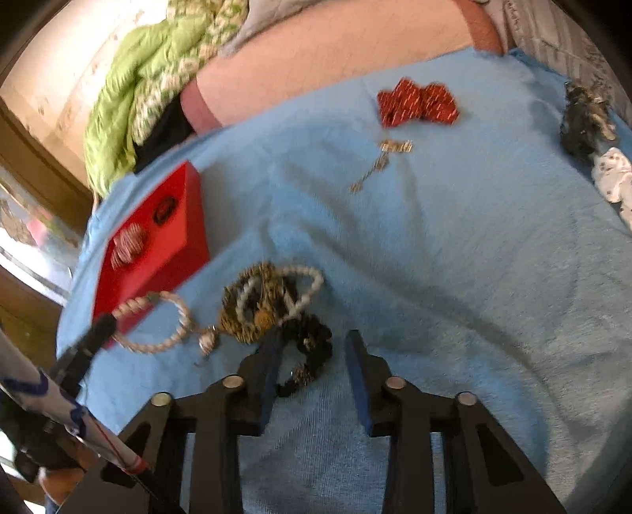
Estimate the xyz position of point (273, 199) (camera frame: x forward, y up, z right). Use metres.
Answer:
(0.234, 0.073, -0.038)

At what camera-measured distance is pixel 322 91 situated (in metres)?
0.35

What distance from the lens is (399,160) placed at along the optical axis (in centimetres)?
19.1

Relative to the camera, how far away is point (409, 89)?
18.5 cm

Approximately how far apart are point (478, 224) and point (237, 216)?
0.22m

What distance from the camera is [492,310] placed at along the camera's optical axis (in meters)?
0.11

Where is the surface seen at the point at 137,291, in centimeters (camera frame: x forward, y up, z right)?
(21.1, -2.0, -18.6)

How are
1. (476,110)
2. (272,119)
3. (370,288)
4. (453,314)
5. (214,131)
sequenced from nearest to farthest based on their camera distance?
(453,314)
(370,288)
(476,110)
(272,119)
(214,131)

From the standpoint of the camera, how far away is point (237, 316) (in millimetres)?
169

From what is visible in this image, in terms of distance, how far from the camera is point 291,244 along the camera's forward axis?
0.633ft

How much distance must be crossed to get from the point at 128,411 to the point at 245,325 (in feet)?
0.65

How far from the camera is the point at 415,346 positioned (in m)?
0.12

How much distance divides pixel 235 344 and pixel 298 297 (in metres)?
0.06

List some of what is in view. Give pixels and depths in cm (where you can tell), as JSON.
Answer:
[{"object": "bracelet", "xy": [174, 336]}, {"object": "black scrunchie", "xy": [312, 344], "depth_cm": 13.5}]

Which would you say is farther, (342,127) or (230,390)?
(342,127)

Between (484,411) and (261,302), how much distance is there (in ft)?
0.47

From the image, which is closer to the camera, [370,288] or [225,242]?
[370,288]

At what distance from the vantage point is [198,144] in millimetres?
471
